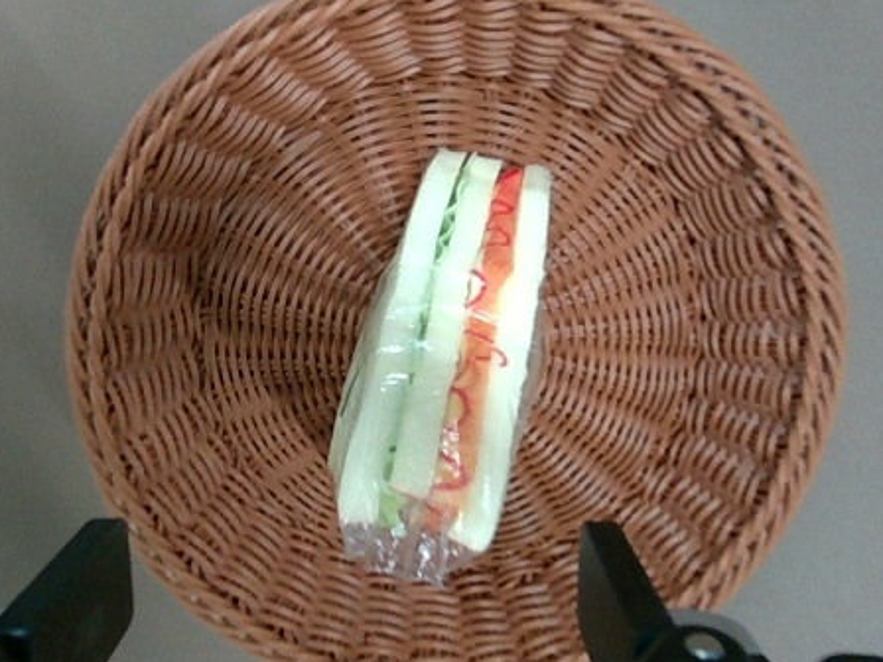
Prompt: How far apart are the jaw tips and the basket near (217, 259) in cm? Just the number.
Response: 18.9

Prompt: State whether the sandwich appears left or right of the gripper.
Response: right

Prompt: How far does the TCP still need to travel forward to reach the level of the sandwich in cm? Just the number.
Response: 8.4

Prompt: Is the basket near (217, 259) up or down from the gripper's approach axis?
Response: up

